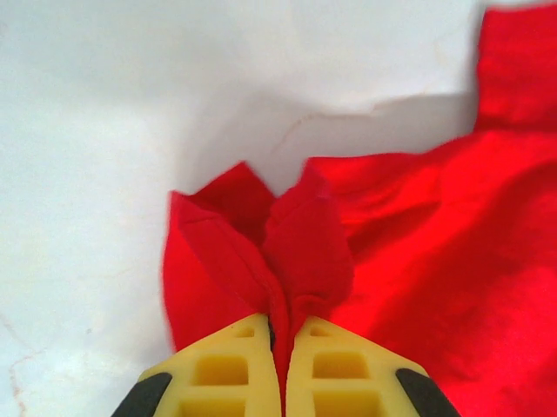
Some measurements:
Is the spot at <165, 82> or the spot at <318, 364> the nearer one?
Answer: The spot at <318, 364>.
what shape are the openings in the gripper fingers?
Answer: They're roughly rectangular with rounded corners.
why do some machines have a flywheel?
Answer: It stores rotational energy and smooths out changes in speed.
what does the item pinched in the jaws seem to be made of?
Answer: It looks like soft woven or knitted fabric.
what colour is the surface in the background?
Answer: white or off-white
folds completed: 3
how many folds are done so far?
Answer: 3 folds
